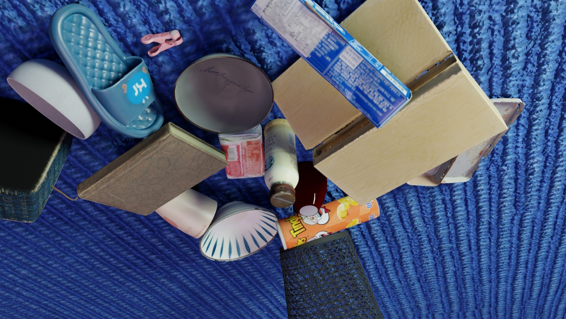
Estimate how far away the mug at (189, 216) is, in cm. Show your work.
Edges: (155, 209), (203, 234)
Actual size: about 10.9 cm
Size in the image = sqrt((203 - 155)^2 + (234 - 209)^2) = 54 px
Focal length: about 410 px
Distance = focal length * actual size / size in the image = 410 * 10.9 / 54 = 82.8 cm
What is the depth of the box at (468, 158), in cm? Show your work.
Edges: (431, 186), (519, 98)
Actual size: about 23.0 cm
Size in the image = sqrt((519 - 431)^2 + (186 - 98)^2) = 124 px
Distance = focal length * actual size / size in the image = 410 * 23.0 / 124 = 76.0 cm
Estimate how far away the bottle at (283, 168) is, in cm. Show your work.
Edges: (281, 118), (282, 208)
Actual size: about 14.9 cm
Size in the image = sqrt((282 - 281)^2 + (208 - 118)^2) = 90 px
Distance = focal length * actual size / size in the image = 410 * 14.9 / 90 = 67.9 cm
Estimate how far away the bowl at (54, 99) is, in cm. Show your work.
Edges: (19, 64), (97, 128)
Actual size: about 14.9 cm
Size in the image = sqrt((97 - 19)^2 + (128 - 64)^2) = 101 px
Distance = focal length * actual size / size in the image = 410 * 14.9 / 101 = 60.5 cm
